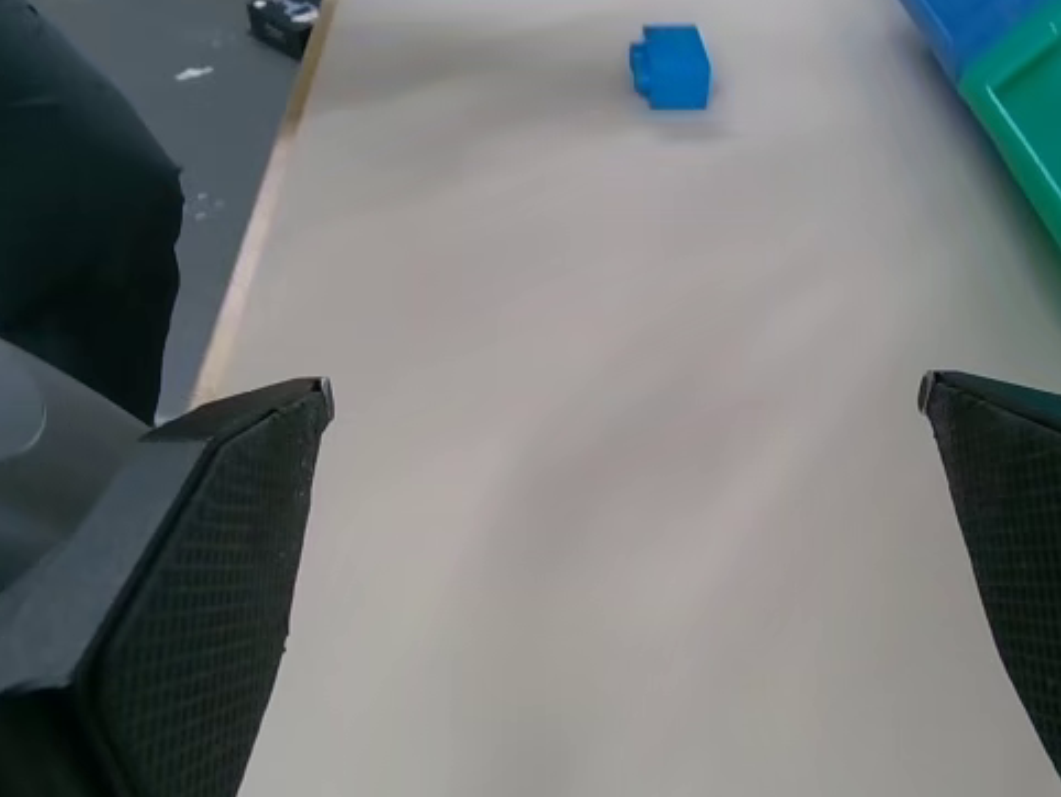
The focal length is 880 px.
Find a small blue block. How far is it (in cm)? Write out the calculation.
Location: (670, 60)
Endpoints: (632, 68), (709, 68)
Span in the image = 709 − 632 = 77 px
Physical span ≈ 2.5 cm
Distance = focal length × physical span / span in the image = 880 × 2.5 / 77 = 28.6 cm
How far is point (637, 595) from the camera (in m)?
0.16
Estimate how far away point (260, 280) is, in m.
0.22
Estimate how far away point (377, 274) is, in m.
0.22
